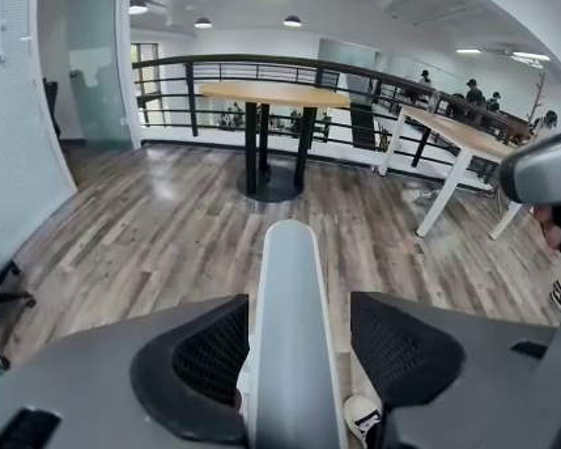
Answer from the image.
Operator: What's the camera's distance to the point at x=429, y=34 (cm)?
Robot: 348 centimetres
Operator: For this image, determine the depth of the point at x=169, y=54. (Unit: cm)
Robot: 517 centimetres
Operator: What's the camera depth reading for the point at x=145, y=250 (cm)?
Robot: 105 centimetres
Operator: how far the point at x=169, y=54 from the point at x=404, y=254
(Unit: cm)
Robot: 892 centimetres
Operator: How far back from the lens is the point at x=404, y=254 (cm)?
Robot: 113 centimetres
